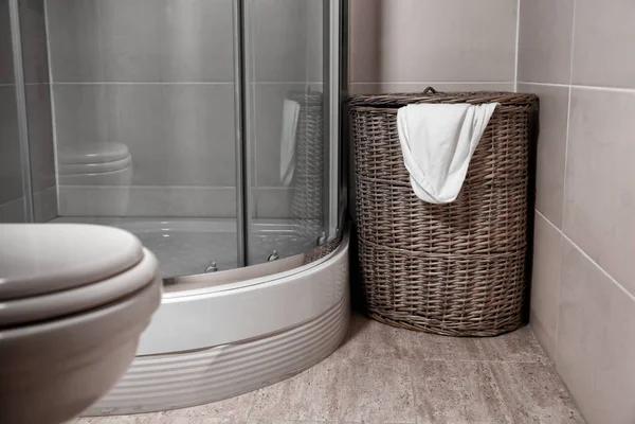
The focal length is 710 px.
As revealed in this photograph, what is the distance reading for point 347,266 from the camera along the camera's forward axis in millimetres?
1766

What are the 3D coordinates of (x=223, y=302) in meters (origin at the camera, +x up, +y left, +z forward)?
(-0.18, 0.18, 1.38)

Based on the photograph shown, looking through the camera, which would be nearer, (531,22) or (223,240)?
(223,240)

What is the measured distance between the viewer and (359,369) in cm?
155

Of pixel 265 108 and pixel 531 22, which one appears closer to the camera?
pixel 265 108

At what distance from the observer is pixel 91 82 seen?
1600 millimetres

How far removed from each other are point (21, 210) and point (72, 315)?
1049 millimetres

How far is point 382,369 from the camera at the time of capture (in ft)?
5.08

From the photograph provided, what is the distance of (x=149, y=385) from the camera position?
1.35 metres

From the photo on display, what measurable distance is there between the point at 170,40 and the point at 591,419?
1.18m

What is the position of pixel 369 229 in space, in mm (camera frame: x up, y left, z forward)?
(-45, -135, 1815)

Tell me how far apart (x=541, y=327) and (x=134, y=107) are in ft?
3.54

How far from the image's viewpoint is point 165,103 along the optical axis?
163cm

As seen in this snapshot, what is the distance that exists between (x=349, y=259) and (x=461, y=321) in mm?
362

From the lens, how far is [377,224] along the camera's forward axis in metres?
1.79

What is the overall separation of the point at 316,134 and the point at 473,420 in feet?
2.50

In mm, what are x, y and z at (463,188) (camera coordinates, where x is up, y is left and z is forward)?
(56, -342, 1659)

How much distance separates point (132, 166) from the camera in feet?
5.25

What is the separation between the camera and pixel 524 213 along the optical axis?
1.74m

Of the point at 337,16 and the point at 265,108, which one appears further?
the point at 337,16

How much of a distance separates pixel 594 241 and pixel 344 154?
0.84 metres
